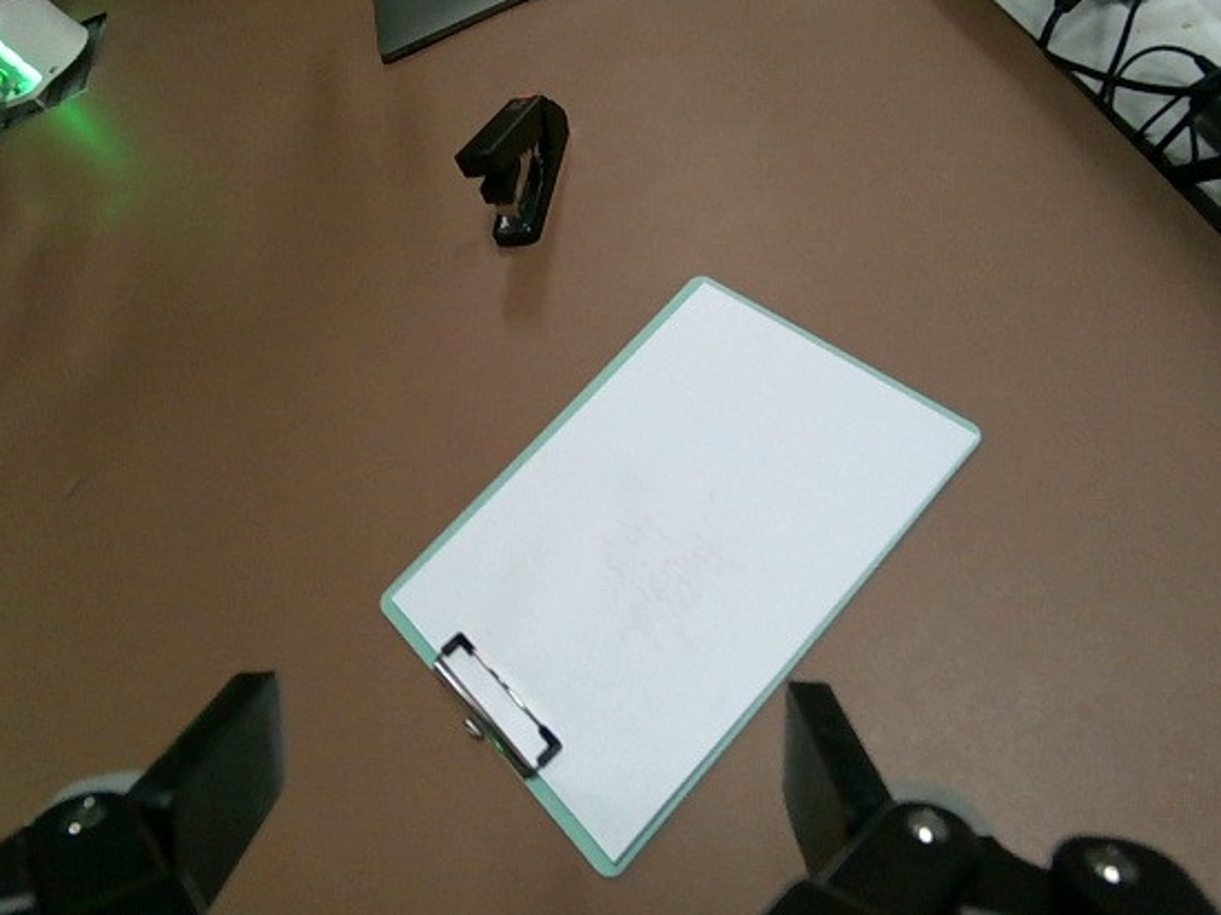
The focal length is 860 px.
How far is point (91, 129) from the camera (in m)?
1.041
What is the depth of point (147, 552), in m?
0.628
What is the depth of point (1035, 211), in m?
0.546
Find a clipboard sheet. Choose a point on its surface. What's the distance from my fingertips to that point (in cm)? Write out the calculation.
Where the fingertips would meet: at (540, 699), depth ≈ 16.4 cm
Clipboard sheet: at (648, 570), depth ≈ 49.4 cm
Ahead = object depth - fingertip depth = 49.4 - 16.4 = 33.0 cm
Right of the fingertips ≈ 4.0 cm
Down from the fingertips ≈ 4.6 cm
Distance = √(ahead² + right² + down²) = √(33.0² + 4.0² + 4.6²) = 33.6 cm
